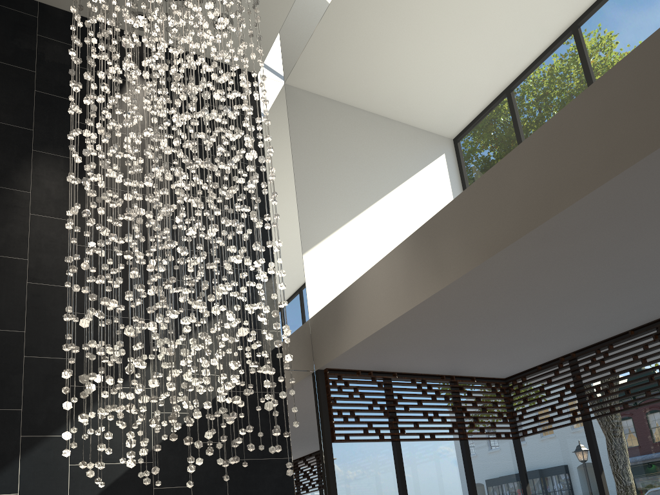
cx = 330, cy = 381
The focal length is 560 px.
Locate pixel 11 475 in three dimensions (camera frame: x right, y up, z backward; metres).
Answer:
(-2.05, -0.61, -3.59)

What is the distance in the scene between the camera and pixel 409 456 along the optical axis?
5173 mm

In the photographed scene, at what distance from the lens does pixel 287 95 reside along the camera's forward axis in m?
5.74

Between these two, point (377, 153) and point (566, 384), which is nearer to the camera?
point (566, 384)

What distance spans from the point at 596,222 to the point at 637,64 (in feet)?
2.37

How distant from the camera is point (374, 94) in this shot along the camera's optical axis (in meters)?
6.05

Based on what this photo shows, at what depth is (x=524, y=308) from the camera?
13.1 ft

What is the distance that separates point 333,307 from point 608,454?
2.78m

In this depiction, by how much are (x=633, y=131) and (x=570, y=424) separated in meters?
3.30

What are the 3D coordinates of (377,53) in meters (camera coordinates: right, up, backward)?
(0.47, 3.26, -5.53)

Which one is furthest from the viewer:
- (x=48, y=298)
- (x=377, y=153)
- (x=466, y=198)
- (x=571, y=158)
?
(x=377, y=153)

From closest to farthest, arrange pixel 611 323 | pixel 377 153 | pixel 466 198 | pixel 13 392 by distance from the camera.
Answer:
pixel 466 198, pixel 13 392, pixel 611 323, pixel 377 153

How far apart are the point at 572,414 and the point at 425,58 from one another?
3857 mm

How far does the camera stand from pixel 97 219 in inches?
172

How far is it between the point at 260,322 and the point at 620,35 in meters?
4.16

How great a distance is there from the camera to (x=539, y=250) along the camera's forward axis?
3.12 meters

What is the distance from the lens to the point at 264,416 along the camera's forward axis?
15.0ft

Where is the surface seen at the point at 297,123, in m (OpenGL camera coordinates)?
(-0.33, 2.64, -5.70)

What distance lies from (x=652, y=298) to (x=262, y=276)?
2.87 meters

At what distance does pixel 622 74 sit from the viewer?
2.49 metres

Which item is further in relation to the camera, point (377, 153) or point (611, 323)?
point (377, 153)

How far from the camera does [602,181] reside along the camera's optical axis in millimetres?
2557

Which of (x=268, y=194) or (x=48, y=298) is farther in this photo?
(x=268, y=194)
